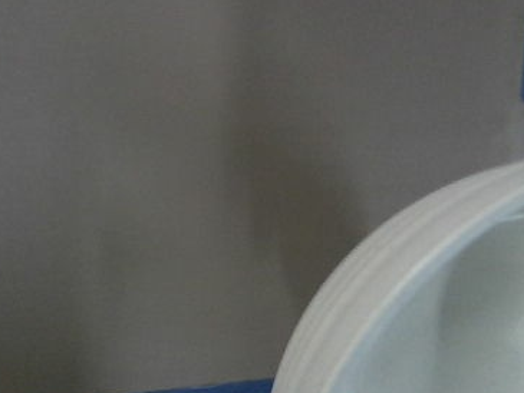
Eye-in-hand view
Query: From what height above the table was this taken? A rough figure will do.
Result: ~22 centimeters
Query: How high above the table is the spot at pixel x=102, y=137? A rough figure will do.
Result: ~0 centimeters
